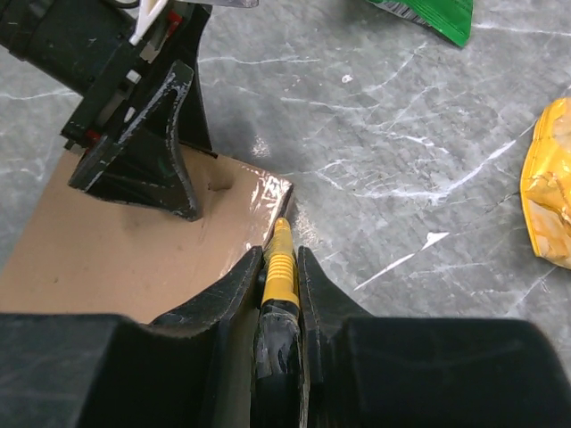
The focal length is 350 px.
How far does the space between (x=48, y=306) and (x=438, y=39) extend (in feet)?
1.385

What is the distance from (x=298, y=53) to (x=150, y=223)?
0.226m

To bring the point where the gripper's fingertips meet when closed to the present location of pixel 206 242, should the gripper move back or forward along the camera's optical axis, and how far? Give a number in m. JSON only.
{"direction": "forward", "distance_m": 0.111}

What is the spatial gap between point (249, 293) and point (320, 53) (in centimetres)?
32.3

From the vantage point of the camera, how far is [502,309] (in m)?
0.303

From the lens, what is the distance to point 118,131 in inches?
7.54

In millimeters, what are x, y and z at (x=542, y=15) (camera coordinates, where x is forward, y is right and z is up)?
(356, 256, 201)

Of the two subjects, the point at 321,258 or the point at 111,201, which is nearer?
the point at 111,201

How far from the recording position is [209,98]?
35.3cm

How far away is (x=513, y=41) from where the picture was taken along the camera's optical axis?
35.2 cm

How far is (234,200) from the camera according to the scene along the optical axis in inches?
10.49

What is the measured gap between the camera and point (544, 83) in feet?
1.121

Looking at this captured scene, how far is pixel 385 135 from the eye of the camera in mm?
338

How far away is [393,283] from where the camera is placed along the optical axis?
1.019 feet

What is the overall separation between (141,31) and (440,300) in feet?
0.973

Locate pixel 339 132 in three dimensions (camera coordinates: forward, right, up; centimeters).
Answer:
(34.0, 4.6, 7.7)

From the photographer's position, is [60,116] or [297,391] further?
[60,116]

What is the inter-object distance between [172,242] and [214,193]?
47 mm

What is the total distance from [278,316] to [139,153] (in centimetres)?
15.5

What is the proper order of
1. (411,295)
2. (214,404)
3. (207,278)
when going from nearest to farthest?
(214,404) < (207,278) < (411,295)

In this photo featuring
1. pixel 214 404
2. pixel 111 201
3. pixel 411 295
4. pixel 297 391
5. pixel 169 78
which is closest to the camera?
pixel 214 404

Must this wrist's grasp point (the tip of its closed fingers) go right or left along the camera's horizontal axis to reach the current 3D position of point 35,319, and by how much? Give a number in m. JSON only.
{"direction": "left", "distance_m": 0.020}

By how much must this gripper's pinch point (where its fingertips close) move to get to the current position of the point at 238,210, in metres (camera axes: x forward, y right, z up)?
(0.115, -0.035, 0.019)

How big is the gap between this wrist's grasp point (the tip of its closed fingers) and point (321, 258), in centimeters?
17.3

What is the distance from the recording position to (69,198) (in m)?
0.271

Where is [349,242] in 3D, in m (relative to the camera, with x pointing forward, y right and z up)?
(0.319, 0.052, -0.028)

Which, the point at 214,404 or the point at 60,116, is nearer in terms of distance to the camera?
the point at 214,404
